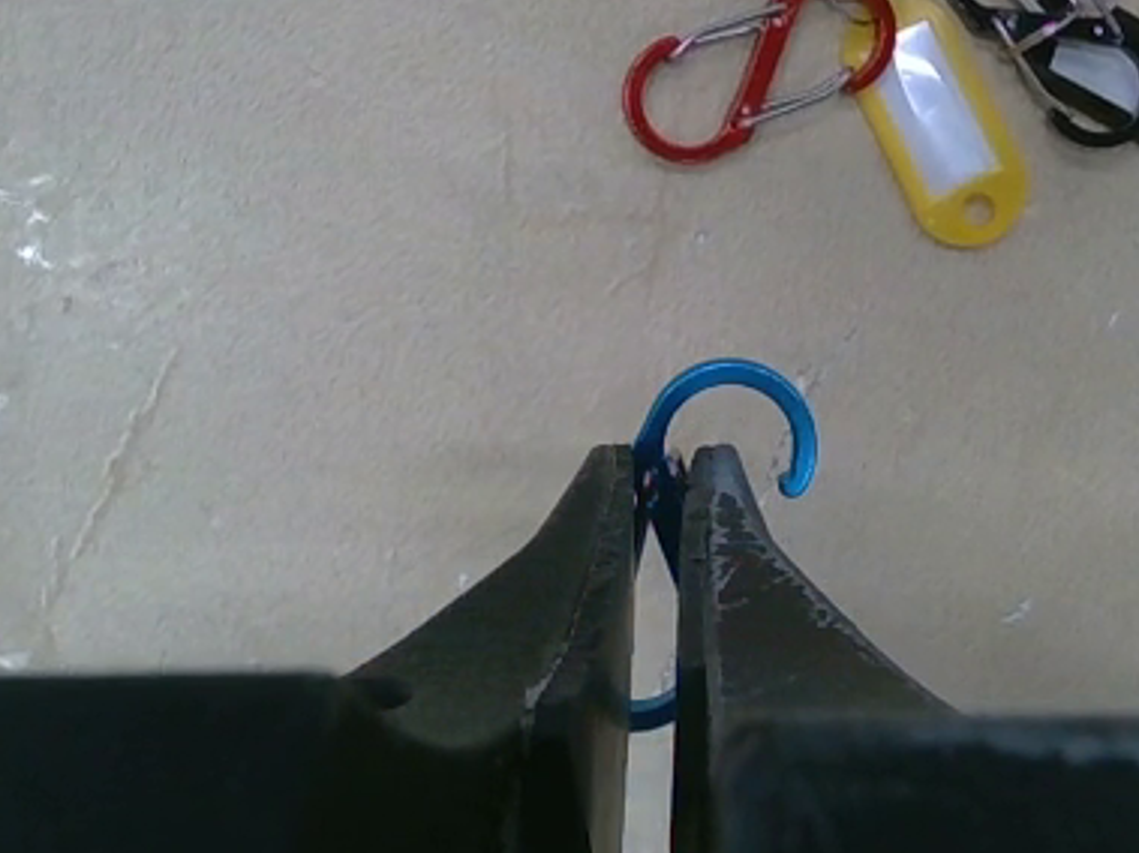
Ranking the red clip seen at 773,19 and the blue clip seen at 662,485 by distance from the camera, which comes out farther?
red clip

